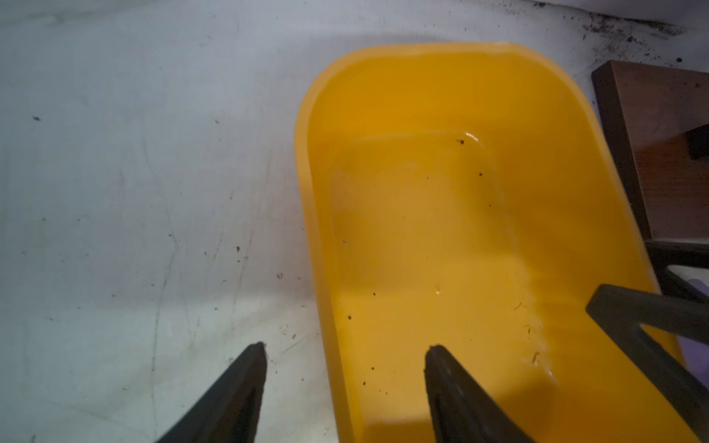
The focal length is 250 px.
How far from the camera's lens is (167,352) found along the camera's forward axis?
0.462ft

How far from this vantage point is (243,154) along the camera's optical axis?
0.551 ft

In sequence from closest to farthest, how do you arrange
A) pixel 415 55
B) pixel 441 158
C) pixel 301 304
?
pixel 415 55, pixel 301 304, pixel 441 158

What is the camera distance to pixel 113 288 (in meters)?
0.142

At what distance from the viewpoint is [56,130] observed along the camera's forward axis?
15.2 centimetres

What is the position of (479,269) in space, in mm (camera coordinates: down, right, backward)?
(34, 93, -176)

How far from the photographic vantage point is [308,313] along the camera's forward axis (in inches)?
6.14

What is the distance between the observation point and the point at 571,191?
0.149 m

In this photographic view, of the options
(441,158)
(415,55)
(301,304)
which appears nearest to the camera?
(415,55)

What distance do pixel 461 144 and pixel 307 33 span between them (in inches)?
5.69

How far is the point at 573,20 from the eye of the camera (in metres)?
0.244

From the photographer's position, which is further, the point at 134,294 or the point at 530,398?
the point at 530,398

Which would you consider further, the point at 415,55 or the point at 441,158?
the point at 441,158

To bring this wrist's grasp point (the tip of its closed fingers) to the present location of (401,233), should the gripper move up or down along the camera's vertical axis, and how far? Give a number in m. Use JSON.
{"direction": "up", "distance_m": 0.041}

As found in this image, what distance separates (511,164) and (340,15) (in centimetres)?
17.2

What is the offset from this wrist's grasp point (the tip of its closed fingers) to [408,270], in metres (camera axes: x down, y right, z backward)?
(-0.018, 0.040, -0.072)

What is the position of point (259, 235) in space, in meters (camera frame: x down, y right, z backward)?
(0.010, -0.057, -0.160)

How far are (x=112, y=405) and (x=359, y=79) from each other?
0.682 ft

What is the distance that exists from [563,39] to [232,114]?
308 millimetres

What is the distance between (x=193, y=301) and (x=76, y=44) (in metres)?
0.177

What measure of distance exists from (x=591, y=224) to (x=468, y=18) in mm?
192

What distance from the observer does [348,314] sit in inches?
6.15

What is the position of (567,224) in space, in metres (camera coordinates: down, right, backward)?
(0.004, 0.136, -0.155)

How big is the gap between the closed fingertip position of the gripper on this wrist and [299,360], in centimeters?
6.9

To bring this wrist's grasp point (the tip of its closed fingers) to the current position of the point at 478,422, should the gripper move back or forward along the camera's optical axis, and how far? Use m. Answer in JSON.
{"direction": "back", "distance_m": 0.034}

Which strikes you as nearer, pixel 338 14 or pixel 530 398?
pixel 530 398

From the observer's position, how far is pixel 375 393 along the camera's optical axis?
0.150 metres
